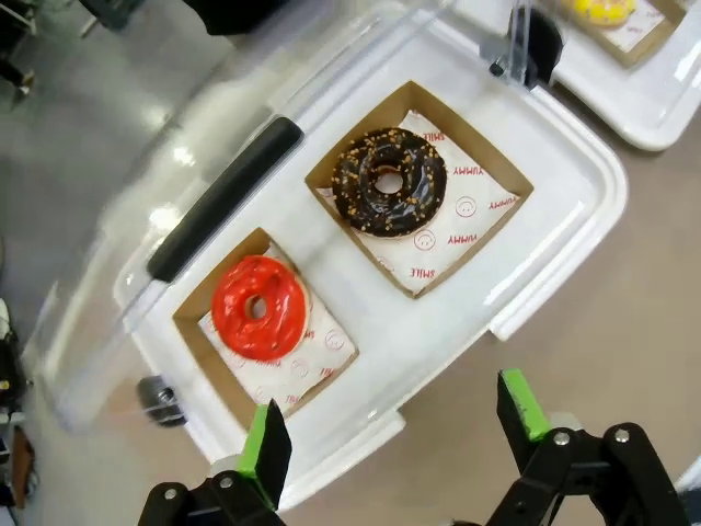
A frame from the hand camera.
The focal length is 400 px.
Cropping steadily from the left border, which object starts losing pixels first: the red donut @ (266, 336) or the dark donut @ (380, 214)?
the red donut
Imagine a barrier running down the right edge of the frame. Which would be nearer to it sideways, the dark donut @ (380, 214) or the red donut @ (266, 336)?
the dark donut
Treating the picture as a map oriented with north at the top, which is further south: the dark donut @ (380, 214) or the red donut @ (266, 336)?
the red donut
